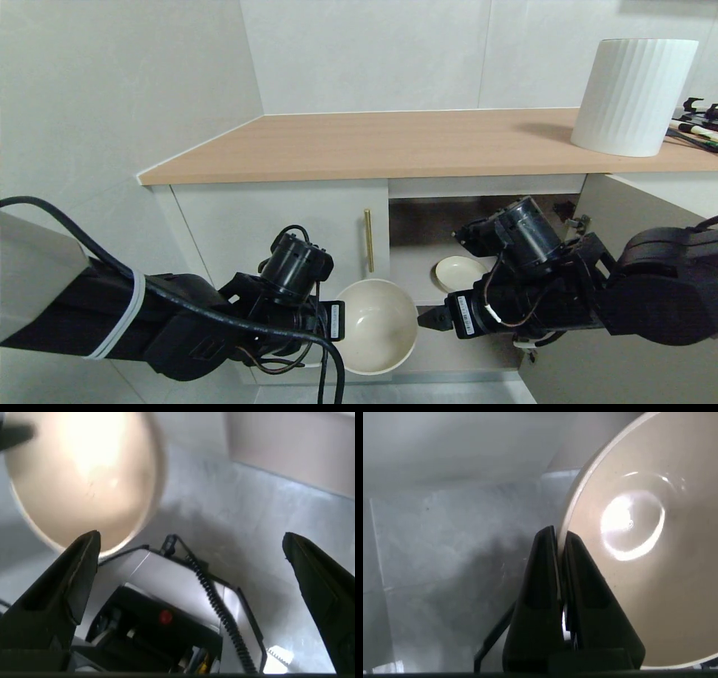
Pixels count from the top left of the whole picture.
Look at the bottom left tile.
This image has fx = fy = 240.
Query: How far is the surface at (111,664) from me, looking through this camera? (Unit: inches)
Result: 15.7 in
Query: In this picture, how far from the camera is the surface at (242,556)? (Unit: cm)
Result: 71.2 cm
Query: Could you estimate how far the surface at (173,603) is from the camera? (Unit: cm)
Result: 52.4 cm
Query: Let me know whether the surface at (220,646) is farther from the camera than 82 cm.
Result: no
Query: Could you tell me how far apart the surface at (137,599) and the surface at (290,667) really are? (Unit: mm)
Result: 477 mm
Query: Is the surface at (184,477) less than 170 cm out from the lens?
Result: yes
